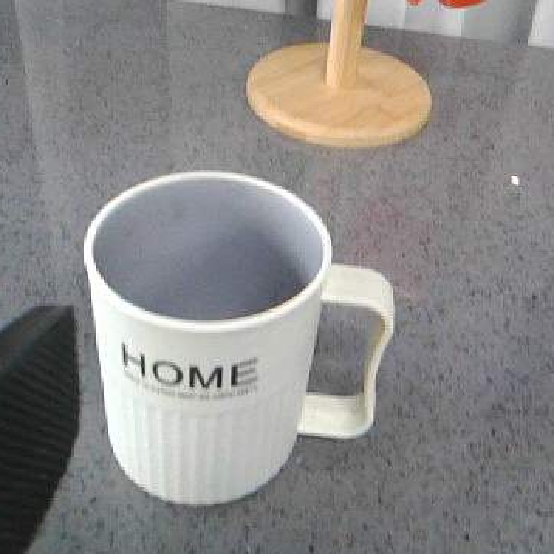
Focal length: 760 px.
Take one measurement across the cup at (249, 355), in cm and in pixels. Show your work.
True size ≈ 11.7 cm
Opposite edges: (223, 172), (267, 482)
Apparent size = √((267 - 223)² + (482 - 172)²) = 313 px
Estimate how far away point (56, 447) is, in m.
0.099
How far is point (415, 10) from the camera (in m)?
0.641
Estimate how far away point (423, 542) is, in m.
0.279
